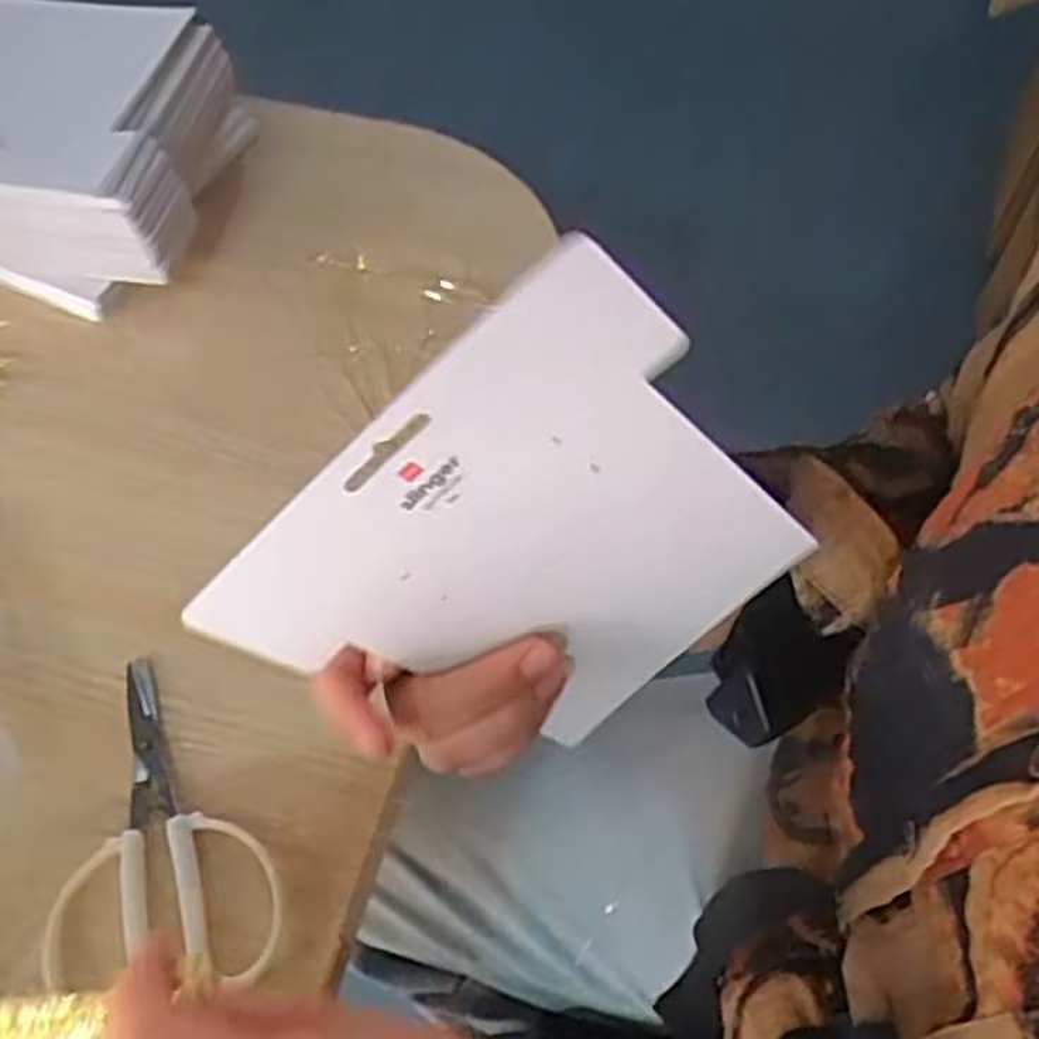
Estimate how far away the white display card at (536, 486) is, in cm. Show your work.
Endpoints: (197, 634), (605, 251)
Real span ≈ 18.8 cm
Apparent span = √((605 − 197)² + (634 − 251)²) = 560 px
Focal length ≈ 1010 px
Depth = focal length × real span ÷ apparent span = 1010 × 18.8 ÷ 560 = 33.9 cm
